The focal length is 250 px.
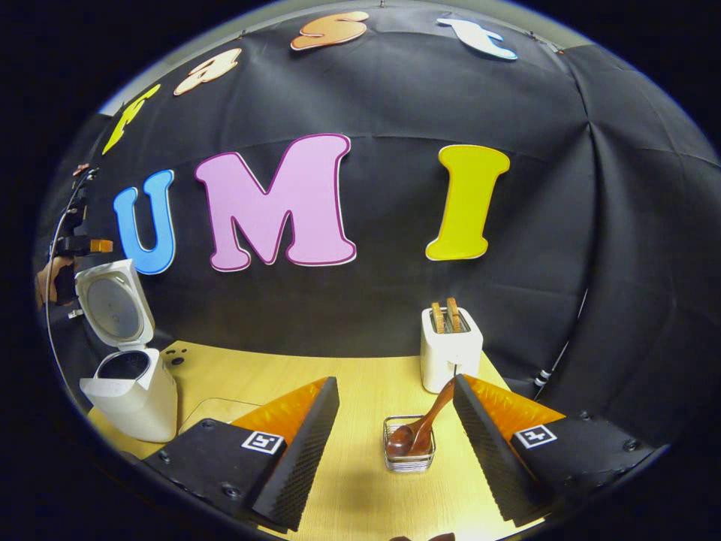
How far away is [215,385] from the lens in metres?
0.514

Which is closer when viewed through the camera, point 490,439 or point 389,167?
point 490,439

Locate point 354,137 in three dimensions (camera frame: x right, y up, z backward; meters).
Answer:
(-0.020, 0.304, -0.417)

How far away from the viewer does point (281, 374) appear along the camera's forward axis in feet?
1.927

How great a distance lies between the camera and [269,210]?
0.461 meters

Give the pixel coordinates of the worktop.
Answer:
(354,495)

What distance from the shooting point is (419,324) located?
61.5 centimetres

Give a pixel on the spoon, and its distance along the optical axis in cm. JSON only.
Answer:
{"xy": [422, 425], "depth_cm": 27.0}

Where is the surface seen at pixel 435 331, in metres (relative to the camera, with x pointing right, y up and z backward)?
(0.164, -0.153, -0.494)

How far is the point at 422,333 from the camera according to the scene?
0.543 metres

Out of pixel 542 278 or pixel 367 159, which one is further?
pixel 542 278

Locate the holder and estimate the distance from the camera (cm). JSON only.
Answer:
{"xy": [408, 455], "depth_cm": 24.2}

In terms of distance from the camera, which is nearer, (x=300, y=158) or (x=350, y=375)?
(x=300, y=158)

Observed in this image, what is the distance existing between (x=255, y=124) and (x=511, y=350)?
0.949m

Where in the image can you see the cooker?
(128, 376)

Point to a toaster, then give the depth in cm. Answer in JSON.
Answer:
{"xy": [451, 352], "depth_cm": 42.6}

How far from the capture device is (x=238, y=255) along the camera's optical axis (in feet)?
1.656

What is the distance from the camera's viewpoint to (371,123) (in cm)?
40.6

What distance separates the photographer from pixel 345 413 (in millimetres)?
434

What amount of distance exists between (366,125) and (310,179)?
0.171 m

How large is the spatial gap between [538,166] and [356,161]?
44.1 centimetres

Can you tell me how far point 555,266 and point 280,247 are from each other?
0.682 m
